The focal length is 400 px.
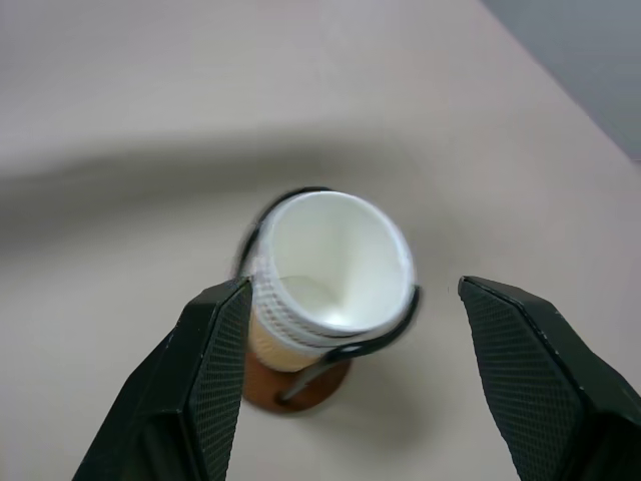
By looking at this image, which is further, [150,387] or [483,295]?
[483,295]

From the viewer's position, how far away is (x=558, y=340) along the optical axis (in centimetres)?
6.9

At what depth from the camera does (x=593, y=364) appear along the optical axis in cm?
6.5

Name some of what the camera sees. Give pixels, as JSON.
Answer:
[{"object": "cups", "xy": [331, 261]}]

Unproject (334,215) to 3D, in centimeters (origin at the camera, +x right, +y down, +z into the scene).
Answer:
(1.1, -1.3, 22.1)

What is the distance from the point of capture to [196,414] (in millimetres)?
61

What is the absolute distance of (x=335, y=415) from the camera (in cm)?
28.3

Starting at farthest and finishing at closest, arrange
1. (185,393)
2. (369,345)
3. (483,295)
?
(369,345), (483,295), (185,393)

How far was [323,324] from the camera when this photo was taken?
0.610ft

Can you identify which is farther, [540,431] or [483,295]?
[483,295]

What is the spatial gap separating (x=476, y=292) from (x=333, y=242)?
0.457 ft

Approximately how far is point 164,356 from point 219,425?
0.056ft

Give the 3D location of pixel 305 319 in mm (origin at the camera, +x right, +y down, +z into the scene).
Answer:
(-4, 37, 185)

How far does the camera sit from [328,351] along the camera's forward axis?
200 mm

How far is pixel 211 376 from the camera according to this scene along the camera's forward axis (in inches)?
2.70

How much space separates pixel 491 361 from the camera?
8.7 centimetres

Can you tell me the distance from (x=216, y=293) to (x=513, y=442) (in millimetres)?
68

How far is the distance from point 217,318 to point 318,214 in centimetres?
14.8
